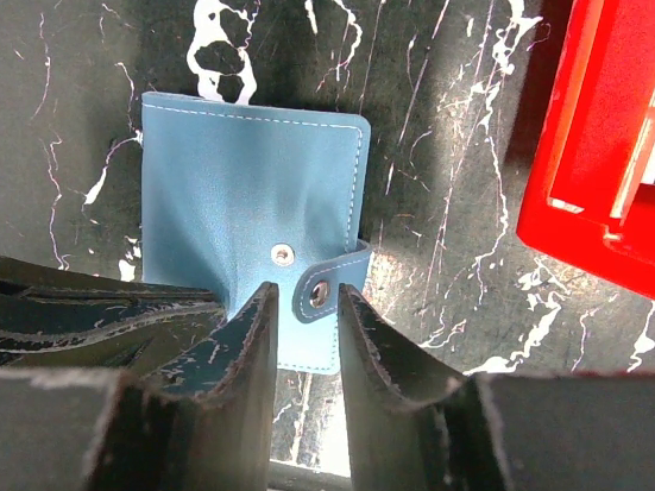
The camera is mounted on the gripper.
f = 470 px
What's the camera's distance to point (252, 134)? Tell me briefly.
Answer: About 15.3 cm.
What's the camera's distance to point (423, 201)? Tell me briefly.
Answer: About 17.3 cm.
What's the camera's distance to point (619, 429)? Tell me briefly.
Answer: About 3.3 cm.
